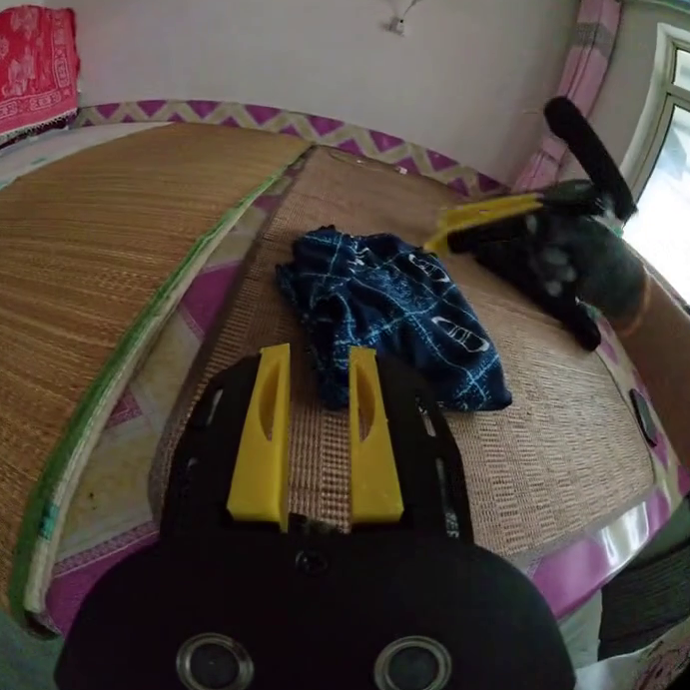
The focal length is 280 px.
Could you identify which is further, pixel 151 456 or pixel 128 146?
pixel 128 146

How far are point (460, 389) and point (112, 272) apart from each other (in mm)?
612

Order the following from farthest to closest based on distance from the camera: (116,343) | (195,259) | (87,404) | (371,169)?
(371,169) > (195,259) > (116,343) > (87,404)

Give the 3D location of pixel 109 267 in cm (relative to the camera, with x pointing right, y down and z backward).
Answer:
(-42.7, -14.5, -38.9)

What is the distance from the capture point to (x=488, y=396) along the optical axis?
0.400m

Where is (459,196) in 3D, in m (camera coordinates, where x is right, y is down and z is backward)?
(1.001, -1.270, -2.122)

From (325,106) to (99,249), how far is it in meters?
2.375

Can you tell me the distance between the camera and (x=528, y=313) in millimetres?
807

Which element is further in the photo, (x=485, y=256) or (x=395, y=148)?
(x=395, y=148)

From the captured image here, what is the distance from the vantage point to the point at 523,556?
11.07 inches

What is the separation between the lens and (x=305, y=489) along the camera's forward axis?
0.929 ft

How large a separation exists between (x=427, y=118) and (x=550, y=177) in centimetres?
118.1

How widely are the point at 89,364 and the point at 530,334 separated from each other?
974 mm

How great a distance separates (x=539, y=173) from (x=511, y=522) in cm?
269.9

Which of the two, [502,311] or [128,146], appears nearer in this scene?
[502,311]

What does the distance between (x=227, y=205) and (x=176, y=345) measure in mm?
479

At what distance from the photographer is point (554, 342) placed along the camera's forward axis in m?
0.739

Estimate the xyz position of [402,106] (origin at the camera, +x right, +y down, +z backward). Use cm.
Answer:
(53.7, -205.0, -189.1)

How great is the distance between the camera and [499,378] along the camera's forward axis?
40.3cm

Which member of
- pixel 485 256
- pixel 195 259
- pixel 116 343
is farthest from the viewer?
pixel 485 256

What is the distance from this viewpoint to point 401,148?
2.160 metres

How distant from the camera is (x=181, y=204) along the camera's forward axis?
61.3 cm

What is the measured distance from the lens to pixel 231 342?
388 mm
